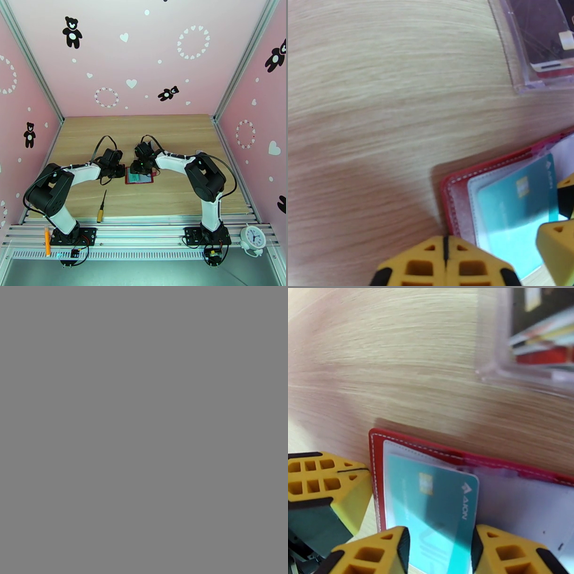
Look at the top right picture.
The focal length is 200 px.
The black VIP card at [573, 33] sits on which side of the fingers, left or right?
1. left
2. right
2
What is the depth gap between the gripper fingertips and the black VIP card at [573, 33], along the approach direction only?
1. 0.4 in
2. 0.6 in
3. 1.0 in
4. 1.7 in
4
